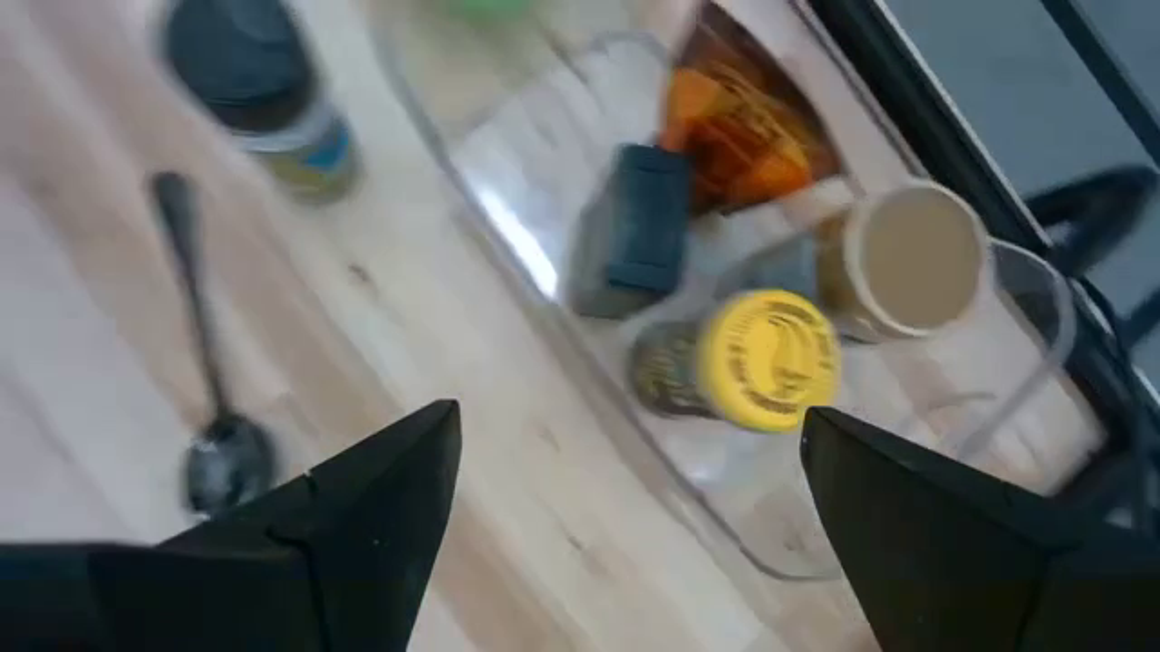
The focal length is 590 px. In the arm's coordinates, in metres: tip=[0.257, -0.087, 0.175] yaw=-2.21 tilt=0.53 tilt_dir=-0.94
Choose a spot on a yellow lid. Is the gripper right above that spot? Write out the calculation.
Yellow lid: at (767, 346)
Spot straight below the gripper: (536, 417)
Offset right in the image ≈ 0.066 m
Offset up in the image ≈ 0.024 m
Image right, in the arm's axes = (cos(yaw), sin(yaw)) = (cos(-2.21), sin(-2.21)) = (-0.597, -0.803)
Image up, in the arm's axes = (-sin(yaw), cos(yaw)) = (0.803, -0.597)
Move = offset right × image right + offset up × image up = 0.066 × (-0.597, -0.803) + 0.024 × (0.803, -0.597) = (-0.020, -0.067) m
Target = tip + move = (0.257, -0.087) + (-0.020, -0.067) = (0.237, -0.154) m
Distance to move = √((-0.020)² + (-0.067)²) = 0.070 m
Lined up (within 0.02 m)? 0.070 ≥ 0.02, so no
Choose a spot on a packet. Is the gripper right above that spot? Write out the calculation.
Packet: at (744, 124)
Spot straight below the gripper: (536, 417)
Offset right in the image ≈ 0.076 m
Offset up in the image ≈ 0.121 m
Image right, in the arm's axes = (cos(yaw), sin(yaw)) = (cos(-2.21), sin(-2.21)) = (-0.597, -0.803)
Image up, in the arm's axes = (-sin(yaw), cos(yaw)) = (0.803, -0.597)
Move = offset right × image right + offset up × image up = 0.076 × (-0.597, -0.803) + 0.121 × (0.803, -0.597) = (0.052, -0.133) m
Target = tip + move = (0.257, -0.087) + (0.052, -0.133) = (0.309, -0.220) m
Distance to move = √(0.052² + (-0.133)²) = 0.143 m
Lined up (within 0.02 m)? 0.143 ≥ 0.02, so no
